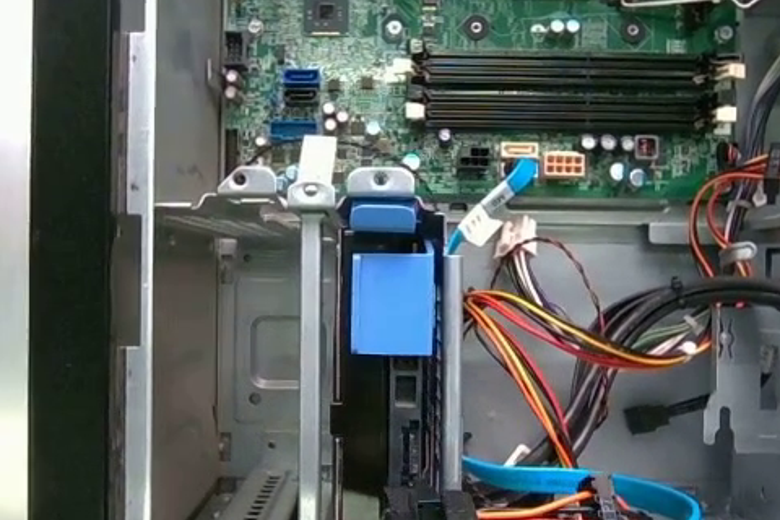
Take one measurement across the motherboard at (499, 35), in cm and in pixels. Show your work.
True size ≈ 24.2 cm
Endpoints: (227, 34), (737, 37)
Size in pixels = √((737 - 227)² + (37 - 34)²) = 510 px
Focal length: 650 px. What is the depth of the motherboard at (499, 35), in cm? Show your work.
Depth = focal length × true size / size in pixels = 650 × 24.2 / 510 = 30.8 cm
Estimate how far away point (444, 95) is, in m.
0.30
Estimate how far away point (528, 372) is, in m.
0.25
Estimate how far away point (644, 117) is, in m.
0.30
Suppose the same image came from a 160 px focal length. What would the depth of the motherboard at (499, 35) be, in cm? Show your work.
Depth = focal length × true size / size in pixels = 160 × 24.2 / 510 = 7.6 cm
